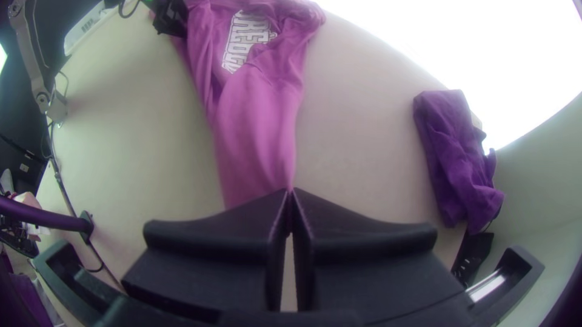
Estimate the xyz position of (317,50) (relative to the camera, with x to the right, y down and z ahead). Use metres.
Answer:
(0.055, -0.183, 0.403)

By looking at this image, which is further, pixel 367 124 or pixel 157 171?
pixel 367 124

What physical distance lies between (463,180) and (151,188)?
493 mm

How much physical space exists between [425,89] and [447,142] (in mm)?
168

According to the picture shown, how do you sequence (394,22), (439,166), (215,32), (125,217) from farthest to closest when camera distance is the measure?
(394,22) → (215,32) → (439,166) → (125,217)

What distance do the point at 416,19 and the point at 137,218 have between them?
2.861 ft

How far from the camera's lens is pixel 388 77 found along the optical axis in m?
0.396

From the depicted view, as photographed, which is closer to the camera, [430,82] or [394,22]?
[430,82]

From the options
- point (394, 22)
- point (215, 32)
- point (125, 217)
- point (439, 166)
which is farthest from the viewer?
point (394, 22)

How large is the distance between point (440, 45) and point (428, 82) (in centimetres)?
23.9

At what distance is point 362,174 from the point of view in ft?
1.014

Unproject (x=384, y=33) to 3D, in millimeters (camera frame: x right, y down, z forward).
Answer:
(246, -282, 463)

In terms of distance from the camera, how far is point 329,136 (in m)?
0.329

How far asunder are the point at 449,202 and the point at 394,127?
0.171 metres

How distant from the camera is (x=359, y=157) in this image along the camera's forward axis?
0.320 metres

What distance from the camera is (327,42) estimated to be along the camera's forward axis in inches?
16.40

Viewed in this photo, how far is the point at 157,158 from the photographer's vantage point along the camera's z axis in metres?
0.287

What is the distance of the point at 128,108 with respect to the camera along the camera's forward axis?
315mm

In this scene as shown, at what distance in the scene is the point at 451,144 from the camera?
283 mm

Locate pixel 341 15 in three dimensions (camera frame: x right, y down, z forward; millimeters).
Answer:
(133, -328, 471)

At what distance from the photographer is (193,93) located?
0.338m

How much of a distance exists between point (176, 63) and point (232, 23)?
0.525ft

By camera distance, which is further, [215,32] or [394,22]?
[394,22]
